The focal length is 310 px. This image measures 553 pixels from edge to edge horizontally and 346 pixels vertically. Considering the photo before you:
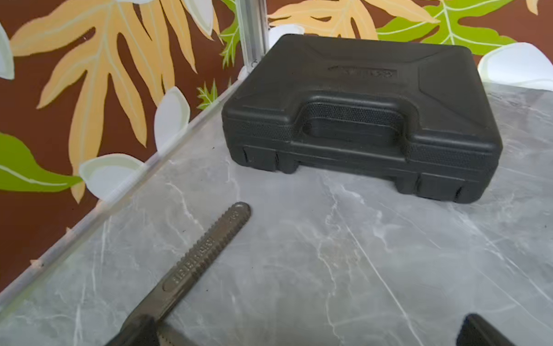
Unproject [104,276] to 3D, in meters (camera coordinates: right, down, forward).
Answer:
(-0.122, 0.069, 0.240)

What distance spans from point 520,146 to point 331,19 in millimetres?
316

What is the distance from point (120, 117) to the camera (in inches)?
13.67

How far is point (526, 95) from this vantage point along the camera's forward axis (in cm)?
36.1

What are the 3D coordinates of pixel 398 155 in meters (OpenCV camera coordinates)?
(0.098, -0.013, 0.238)

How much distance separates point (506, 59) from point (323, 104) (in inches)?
12.72

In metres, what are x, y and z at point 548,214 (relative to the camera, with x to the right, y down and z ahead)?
(0.226, 0.032, 0.236)

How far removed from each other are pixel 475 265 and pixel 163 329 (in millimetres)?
216

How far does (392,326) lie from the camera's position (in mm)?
192

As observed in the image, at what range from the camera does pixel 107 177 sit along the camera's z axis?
13.78 inches

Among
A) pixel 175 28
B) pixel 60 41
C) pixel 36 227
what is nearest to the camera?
pixel 60 41

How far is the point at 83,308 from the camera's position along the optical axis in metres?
0.23

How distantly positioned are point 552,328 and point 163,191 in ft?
1.01

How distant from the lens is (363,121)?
0.27m

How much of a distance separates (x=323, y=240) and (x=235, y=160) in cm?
11.5

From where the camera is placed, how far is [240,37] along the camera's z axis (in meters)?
0.52

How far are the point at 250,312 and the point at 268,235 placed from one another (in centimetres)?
5.8

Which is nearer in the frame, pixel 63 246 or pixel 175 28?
pixel 63 246

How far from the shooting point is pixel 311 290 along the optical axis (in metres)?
0.21

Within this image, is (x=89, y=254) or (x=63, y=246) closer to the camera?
(x=89, y=254)

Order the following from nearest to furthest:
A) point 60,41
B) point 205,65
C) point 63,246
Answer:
point 60,41 < point 63,246 < point 205,65

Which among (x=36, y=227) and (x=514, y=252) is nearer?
(x=514, y=252)

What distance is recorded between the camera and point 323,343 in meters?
0.19
